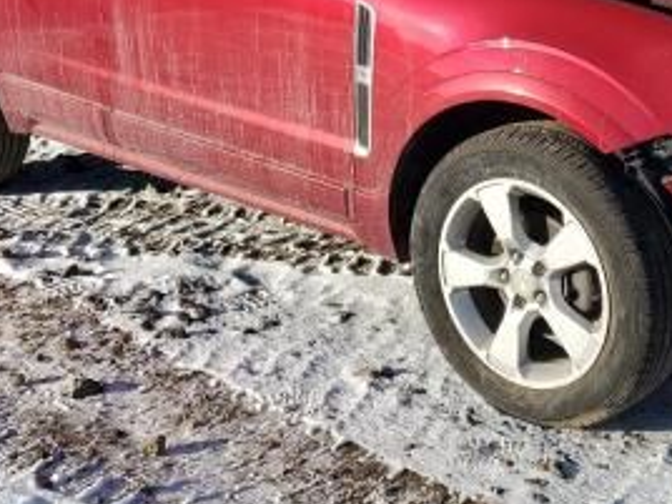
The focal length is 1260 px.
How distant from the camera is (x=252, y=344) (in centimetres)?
379

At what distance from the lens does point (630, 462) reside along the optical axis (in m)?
3.11

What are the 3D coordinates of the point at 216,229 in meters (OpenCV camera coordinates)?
(-0.43, -0.09, 4.71)

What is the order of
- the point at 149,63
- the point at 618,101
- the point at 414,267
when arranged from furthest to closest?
the point at 149,63, the point at 414,267, the point at 618,101

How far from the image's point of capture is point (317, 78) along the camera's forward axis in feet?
11.7

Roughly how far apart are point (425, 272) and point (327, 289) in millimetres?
808

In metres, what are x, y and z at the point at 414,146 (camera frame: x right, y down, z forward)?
(0.21, -0.28, 3.39)

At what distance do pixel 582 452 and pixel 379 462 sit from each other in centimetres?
50

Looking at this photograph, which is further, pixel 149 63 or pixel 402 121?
pixel 149 63

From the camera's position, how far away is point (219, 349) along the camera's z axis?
149 inches

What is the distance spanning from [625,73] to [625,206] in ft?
1.02

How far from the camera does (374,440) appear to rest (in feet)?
10.7

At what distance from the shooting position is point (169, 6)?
13.0 feet

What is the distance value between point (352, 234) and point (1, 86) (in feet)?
5.90

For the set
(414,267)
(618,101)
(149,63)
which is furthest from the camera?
(149,63)

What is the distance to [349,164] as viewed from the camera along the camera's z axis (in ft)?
11.7

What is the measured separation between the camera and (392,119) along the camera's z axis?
338 centimetres

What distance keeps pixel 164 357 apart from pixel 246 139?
69cm

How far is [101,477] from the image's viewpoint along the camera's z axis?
3.15 m

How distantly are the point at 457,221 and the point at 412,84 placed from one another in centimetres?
38

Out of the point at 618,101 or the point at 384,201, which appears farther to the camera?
the point at 384,201

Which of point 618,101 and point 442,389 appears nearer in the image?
point 618,101

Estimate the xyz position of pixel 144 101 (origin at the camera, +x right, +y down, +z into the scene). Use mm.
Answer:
(-625, -495, 4192)
